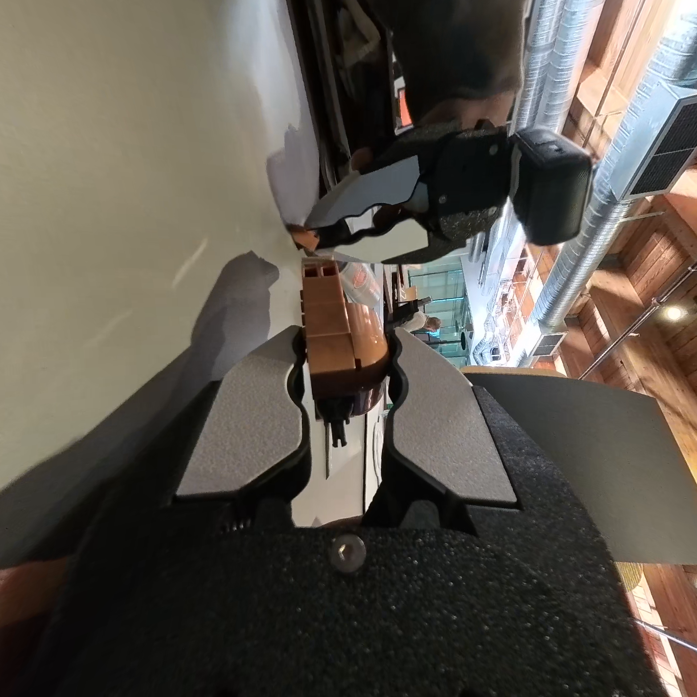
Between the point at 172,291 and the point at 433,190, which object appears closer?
the point at 172,291

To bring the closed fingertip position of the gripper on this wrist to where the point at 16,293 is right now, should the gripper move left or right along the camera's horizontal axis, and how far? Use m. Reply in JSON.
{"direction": "left", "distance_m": 0.073}

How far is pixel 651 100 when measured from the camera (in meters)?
1.94

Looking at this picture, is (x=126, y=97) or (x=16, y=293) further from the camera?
(x=126, y=97)

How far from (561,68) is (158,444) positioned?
5.28 metres

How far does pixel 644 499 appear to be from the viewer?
47.5 centimetres

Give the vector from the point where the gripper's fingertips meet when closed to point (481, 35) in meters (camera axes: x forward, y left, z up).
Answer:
(0.061, -0.094, 0.212)

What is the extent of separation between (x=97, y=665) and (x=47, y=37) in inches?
5.21

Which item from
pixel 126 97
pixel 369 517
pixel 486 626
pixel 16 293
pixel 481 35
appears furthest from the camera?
pixel 481 35

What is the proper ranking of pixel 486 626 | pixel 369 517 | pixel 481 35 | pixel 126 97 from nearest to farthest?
pixel 486 626 → pixel 126 97 → pixel 369 517 → pixel 481 35

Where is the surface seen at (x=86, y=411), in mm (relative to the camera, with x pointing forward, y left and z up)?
(76, 68, -16)

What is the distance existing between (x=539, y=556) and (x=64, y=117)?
149 mm

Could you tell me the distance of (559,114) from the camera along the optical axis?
145.81 inches

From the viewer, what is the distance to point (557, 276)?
3.43 metres

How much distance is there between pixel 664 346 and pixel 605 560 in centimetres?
448.8

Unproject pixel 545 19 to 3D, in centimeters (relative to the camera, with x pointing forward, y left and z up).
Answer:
(332.2, -223.7, 373.8)

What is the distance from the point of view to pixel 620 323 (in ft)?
10.77

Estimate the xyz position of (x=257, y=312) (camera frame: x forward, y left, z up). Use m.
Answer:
(0.163, 0.050, 0.020)

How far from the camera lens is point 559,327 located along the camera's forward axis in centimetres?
398.1

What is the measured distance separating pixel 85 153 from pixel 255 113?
0.427 feet

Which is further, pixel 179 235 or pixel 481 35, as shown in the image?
pixel 481 35

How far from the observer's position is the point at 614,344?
2981 mm

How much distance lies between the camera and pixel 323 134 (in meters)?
0.33

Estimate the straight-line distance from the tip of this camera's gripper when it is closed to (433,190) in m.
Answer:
0.14

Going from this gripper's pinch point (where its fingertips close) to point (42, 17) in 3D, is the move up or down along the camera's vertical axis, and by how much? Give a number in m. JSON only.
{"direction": "up", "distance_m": 0.074}

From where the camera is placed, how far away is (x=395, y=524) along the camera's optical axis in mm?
115

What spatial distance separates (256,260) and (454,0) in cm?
22.5
